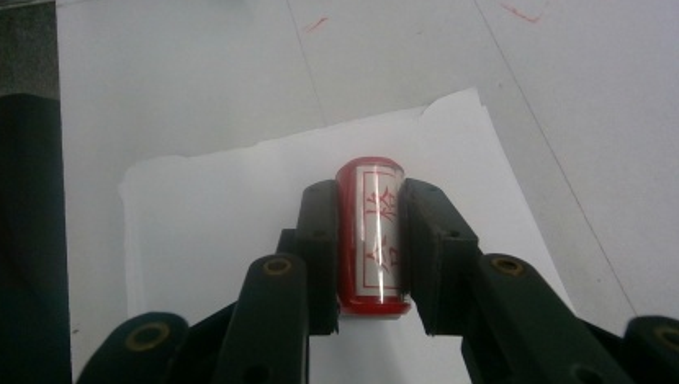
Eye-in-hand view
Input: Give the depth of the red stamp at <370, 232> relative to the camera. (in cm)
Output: Estimated at 9.0 centimeters.
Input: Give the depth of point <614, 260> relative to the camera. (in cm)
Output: Estimated at 13.9 centimeters.
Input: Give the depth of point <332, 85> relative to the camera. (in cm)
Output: Estimated at 15.9 centimeters.
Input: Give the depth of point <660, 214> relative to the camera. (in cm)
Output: Estimated at 14.6 centimeters.
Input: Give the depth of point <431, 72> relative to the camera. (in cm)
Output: Estimated at 16.4 centimeters.
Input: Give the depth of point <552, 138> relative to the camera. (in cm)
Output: Estimated at 15.5 centimeters.
